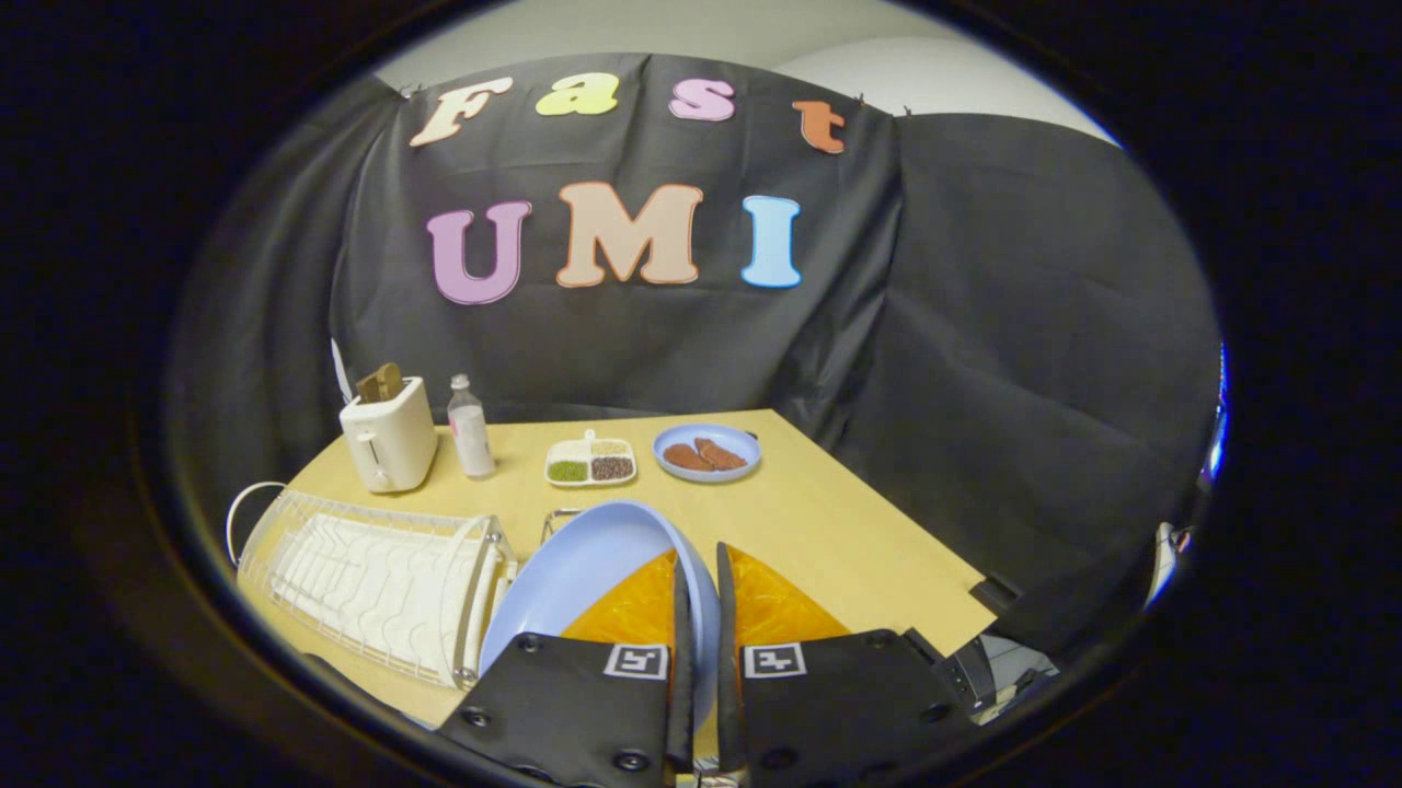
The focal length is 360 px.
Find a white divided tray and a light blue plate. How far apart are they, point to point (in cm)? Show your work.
White divided tray: pixel (610, 450), depth ≈ 64.6 cm
Light blue plate: pixel (732, 439), depth ≈ 69.7 cm
Offset in the image plane ≈ 22.9 cm
Depth offset = 69.7 - 64.6 = 5.1 cm
Total distance = sqrt(offset in the image plane^2 + depth offset^2) = sqrt(22.9^2 + 5.1^2) = 23.5 cm
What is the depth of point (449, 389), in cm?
78.5
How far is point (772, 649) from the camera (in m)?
0.061
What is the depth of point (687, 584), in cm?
10.4
